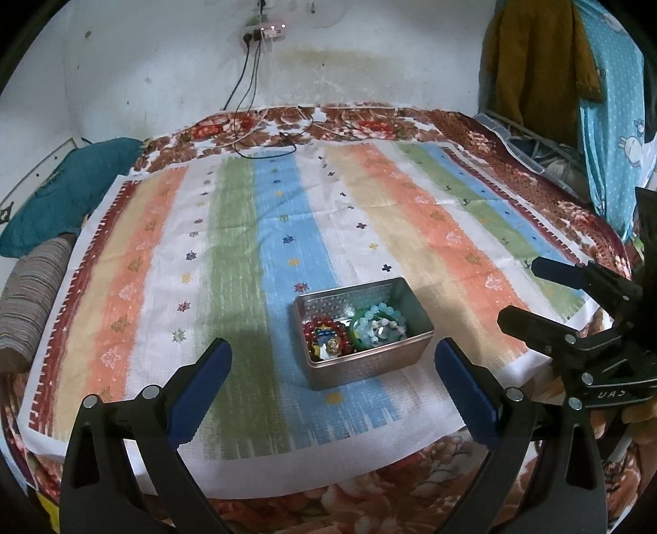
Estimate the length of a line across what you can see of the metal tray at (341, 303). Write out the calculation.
Actual span ≈ 11.2 cm
Edge pixels: (356, 285), (373, 376)
Span in the image = √((373 - 356)² + (376 - 285)²) = 93 px
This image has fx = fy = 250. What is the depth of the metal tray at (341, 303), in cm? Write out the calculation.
Depth = focal length × actual span / span in the image = 250 × 11.2 / 93 = 30.1 cm
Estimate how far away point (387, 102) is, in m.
0.998
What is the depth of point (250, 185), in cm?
58.5
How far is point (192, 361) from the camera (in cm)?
27.5
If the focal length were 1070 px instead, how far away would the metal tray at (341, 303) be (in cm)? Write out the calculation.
Depth = focal length × actual span / span in the image = 1070 × 11.2 / 93 = 128.9 cm
